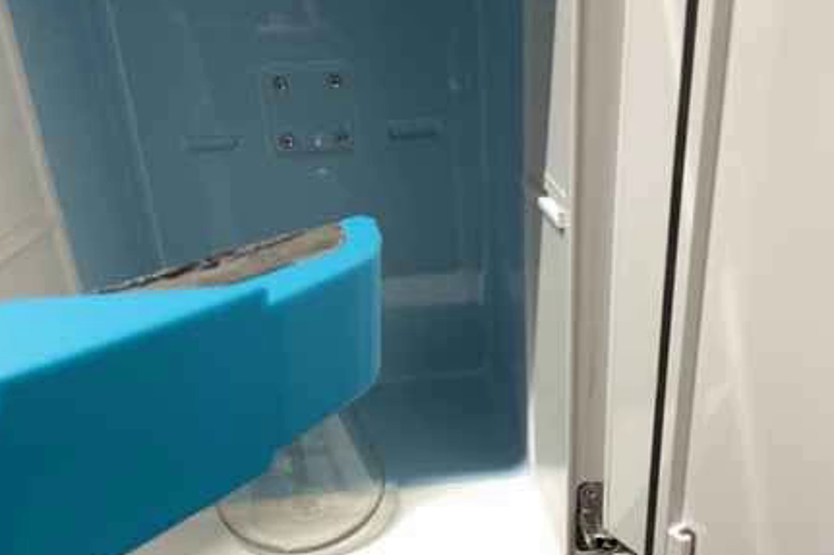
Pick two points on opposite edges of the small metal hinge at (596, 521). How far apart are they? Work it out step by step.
Actual span ≈ 2.8 cm
Edges: (593, 481), (598, 549)
Apparent span = √((598 - 593)² + (549 - 481)²) = 68 px
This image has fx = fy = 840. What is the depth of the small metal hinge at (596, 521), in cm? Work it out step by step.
Depth = focal length × actual span / apparent span = 840 × 2.8 / 68 = 34.6 cm
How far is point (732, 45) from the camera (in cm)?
24.2
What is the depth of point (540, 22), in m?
0.323
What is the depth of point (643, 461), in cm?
31.7
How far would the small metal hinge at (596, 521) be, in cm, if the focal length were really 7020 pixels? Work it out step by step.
Depth = focal length × actual span / apparent span = 7020 × 2.8 / 68 = 289.1 cm
